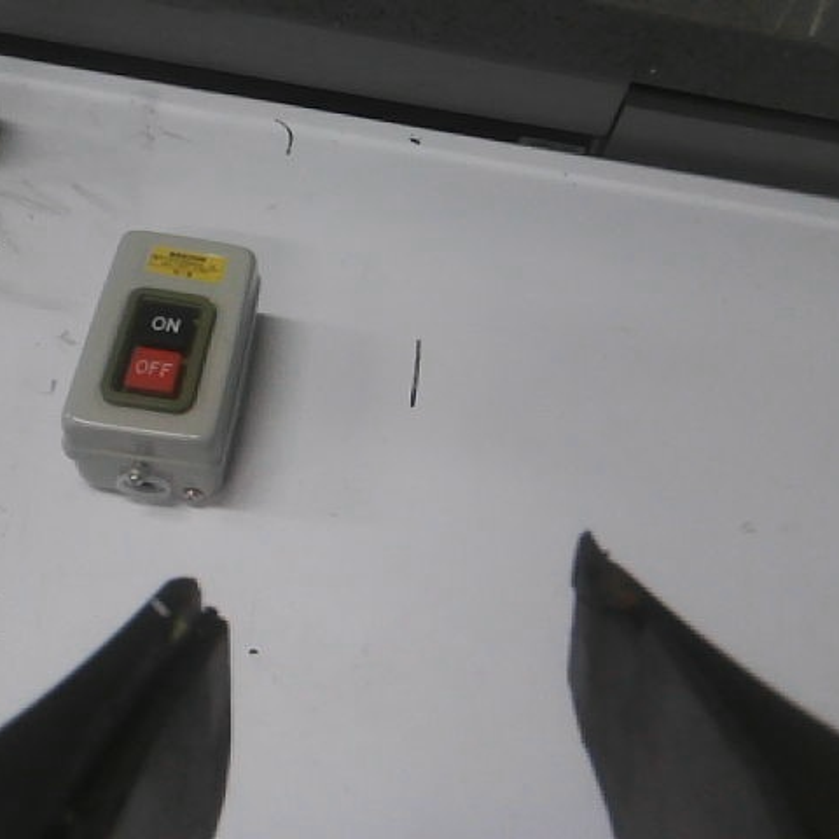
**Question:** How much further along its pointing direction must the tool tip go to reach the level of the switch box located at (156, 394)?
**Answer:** Roughly 19.1 cm.

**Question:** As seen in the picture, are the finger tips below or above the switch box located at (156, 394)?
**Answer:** Below.

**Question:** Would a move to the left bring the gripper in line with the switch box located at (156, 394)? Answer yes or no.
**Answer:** yes

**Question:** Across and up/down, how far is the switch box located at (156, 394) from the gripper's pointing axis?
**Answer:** 8.4 cm to the left, then 3.6 cm down.

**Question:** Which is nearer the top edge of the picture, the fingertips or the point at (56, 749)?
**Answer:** The fingertips.

